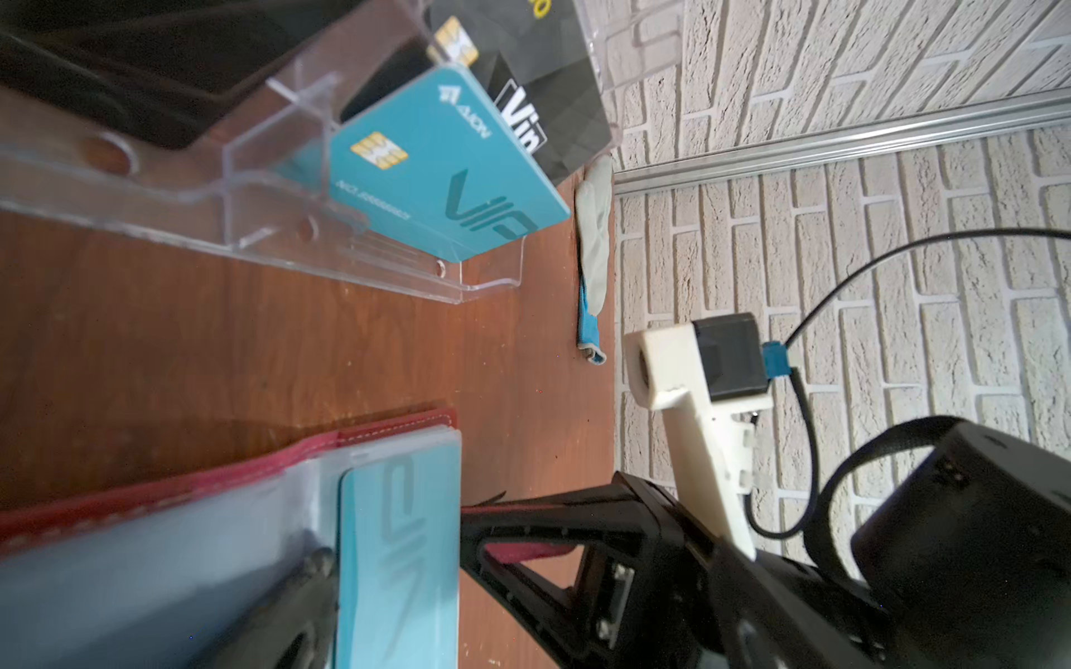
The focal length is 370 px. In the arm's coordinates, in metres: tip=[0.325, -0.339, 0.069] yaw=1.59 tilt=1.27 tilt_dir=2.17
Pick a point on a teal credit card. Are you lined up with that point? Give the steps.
Teal credit card: pixel (399, 500)
Spot straight below the gripper: (377, 541)
Gap right in the image ≈ 0.009 m
Gap up in the image ≈ 0.009 m
Image right, in the arm's axes = (cos(yaw), sin(yaw)) = (cos(1.59), sin(1.59)) = (-0.019, 1.000)
Image up, in the arm's axes = (-sin(yaw), cos(yaw)) = (-1.000, -0.019)
Move = gap right · image right + gap up · image up = 0.009 · (-0.019, 1.000) + 0.009 · (-1.000, -0.019) = (-0.009, 0.009) m
New position = tip + move = (0.325, -0.339) + (-0.009, 0.009) = (0.316, -0.330) m
Length of the move = √((-0.009)² + 0.009²) = 0.013 m
Lined up (within 0.02 m)? 0.013 < 0.02, so yes
